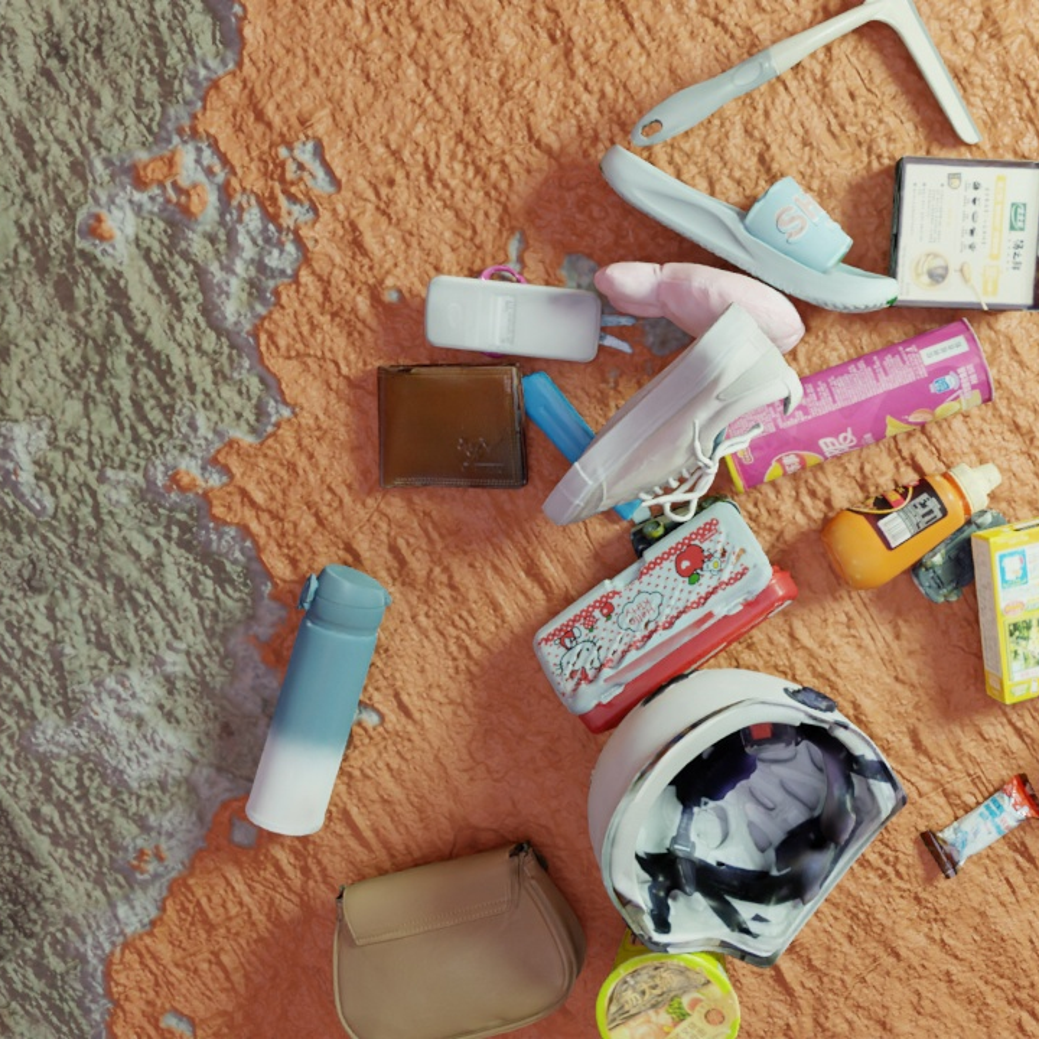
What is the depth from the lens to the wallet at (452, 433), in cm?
104.9
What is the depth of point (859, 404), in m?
0.993
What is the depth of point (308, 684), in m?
1.043
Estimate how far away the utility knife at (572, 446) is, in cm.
106.4
